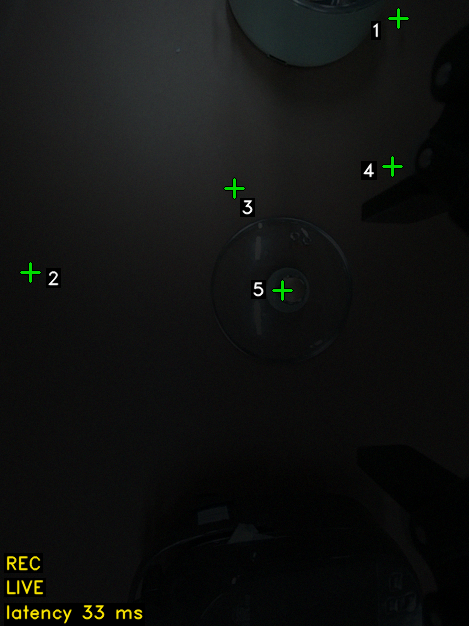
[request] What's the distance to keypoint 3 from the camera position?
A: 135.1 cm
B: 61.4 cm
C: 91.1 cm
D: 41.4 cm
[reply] B: 61.4 cm
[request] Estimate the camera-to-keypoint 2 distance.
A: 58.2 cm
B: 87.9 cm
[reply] A: 58.2 cm
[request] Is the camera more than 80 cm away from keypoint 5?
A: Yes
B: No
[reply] B: No
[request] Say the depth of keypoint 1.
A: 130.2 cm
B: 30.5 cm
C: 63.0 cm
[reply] C: 63.0 cm
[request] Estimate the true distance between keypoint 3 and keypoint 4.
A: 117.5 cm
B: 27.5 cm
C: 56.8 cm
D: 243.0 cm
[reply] B: 27.5 cm
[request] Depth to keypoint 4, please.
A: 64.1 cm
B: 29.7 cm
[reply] A: 64.1 cm
